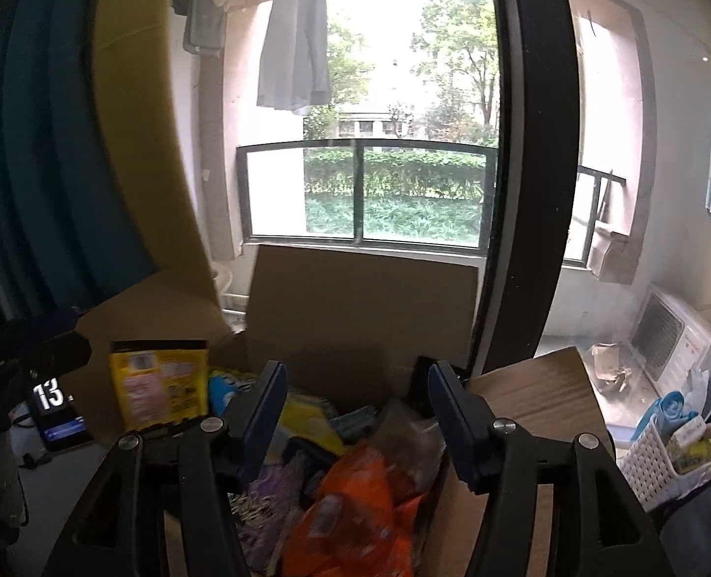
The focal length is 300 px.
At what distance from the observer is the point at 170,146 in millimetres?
229

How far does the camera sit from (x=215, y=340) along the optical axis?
1.055 ft

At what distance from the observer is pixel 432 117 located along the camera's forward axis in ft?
4.69

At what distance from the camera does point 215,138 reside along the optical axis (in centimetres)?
139.5

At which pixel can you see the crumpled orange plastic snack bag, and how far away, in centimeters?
[356,520], 15.5 centimeters

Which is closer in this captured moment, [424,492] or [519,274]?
[424,492]

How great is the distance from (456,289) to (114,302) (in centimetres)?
35.1

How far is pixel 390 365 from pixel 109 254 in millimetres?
348

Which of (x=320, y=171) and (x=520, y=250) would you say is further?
(x=320, y=171)

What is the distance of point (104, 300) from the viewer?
31.4 centimetres

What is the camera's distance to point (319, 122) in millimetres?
1521

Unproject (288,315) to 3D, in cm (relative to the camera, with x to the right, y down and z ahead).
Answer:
(-7.5, 3.0, 33.4)

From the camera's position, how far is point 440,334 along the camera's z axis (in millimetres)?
287

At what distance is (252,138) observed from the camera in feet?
5.17

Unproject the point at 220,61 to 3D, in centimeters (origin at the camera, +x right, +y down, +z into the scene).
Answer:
(-72.3, -120.7, 115.6)

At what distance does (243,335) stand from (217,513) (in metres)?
0.33

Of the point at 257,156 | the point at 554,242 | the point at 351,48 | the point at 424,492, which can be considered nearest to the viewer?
the point at 424,492

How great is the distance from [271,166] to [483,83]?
52.17 inches
